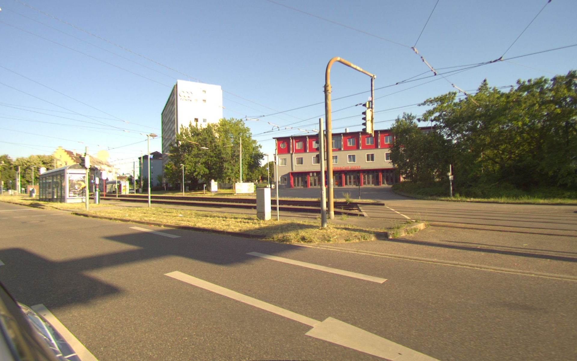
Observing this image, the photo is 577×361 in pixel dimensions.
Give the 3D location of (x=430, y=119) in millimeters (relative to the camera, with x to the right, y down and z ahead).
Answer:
(23478, -9303, 48107)

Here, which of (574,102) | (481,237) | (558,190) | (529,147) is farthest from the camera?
(529,147)

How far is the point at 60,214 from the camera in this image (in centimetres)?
1576

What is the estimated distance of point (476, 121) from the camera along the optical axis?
122 ft

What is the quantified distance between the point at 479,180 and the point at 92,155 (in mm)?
34466

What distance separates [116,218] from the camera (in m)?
12.5

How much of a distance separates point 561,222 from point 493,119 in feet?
86.3

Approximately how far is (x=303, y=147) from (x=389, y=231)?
62.8 metres

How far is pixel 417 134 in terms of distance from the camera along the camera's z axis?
44195 millimetres

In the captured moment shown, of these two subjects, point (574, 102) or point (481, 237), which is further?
point (574, 102)

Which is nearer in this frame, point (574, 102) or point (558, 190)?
point (558, 190)

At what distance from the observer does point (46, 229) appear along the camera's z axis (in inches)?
409

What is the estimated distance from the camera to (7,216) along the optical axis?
15.1 metres

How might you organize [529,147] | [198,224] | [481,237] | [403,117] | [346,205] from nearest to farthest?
[481,237], [198,224], [346,205], [529,147], [403,117]

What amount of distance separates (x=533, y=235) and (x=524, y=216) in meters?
5.67

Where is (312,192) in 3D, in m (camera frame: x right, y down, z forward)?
(5.18, 2.27, 54.20)

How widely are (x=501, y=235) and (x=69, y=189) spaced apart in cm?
2766

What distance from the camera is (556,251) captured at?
654cm

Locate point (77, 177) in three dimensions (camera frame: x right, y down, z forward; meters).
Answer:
(-16.64, -0.18, 24.16)

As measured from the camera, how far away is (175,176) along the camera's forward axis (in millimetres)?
71822

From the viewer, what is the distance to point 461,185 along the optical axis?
32.7 m

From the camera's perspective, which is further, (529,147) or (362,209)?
(529,147)

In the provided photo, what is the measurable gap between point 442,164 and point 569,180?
443 inches
